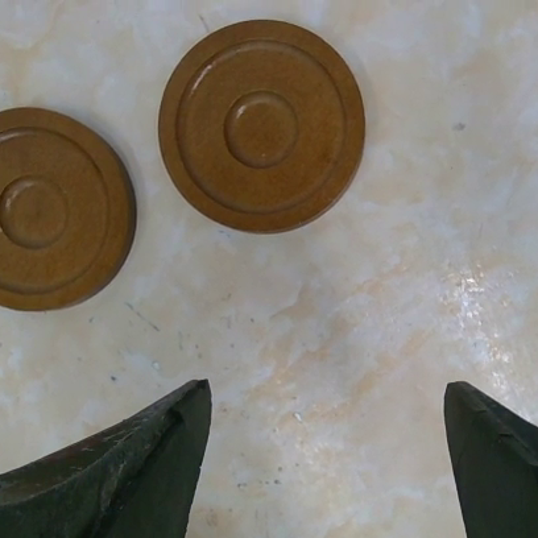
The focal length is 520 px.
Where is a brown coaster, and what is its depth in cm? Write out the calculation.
Location: (263, 112)
Edge pixels: (160, 126), (364, 126)
Apparent size = 364 - 160 = 204 px
True size ≈ 10.7 cm
Depth = focal length * true size / apparent size = 520 * 10.7 / 204 = 27.3 cm
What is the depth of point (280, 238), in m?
0.282
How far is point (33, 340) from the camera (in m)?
0.290
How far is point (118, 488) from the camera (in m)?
0.086
